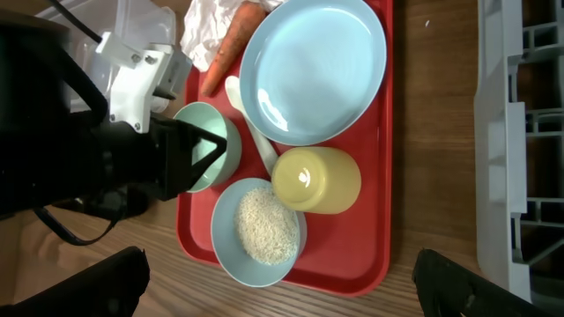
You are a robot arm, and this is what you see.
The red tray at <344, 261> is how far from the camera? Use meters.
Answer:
0.311 meters
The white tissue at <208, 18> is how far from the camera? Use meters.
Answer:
0.412 meters
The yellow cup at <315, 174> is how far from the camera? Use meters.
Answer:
0.244 meters
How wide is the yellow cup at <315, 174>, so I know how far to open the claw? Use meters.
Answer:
0.059 meters
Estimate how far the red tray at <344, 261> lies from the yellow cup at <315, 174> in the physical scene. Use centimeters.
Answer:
12.5 centimeters
